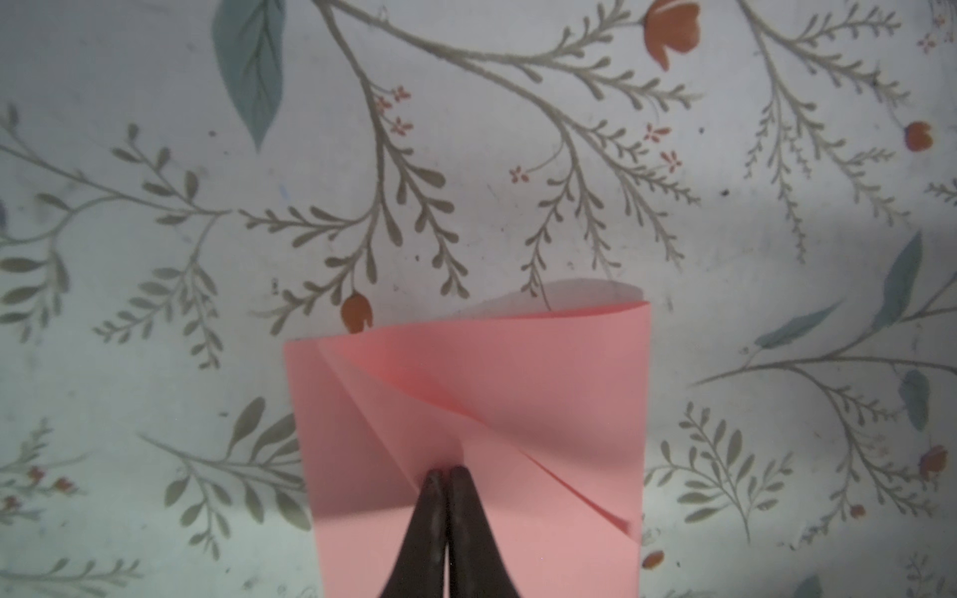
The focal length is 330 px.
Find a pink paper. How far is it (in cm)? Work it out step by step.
Position in the image: (510, 397)
Edge pixels: (301, 450), (643, 450)
Apparent span = 643 - 301 = 342 px
Physical span ~ 10.0 cm
Distance = focal length * physical span / apparent span = 330 * 10.0 / 342 = 9.6 cm
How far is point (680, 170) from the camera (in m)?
0.088
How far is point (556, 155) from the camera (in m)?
0.084
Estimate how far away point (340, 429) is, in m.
0.091
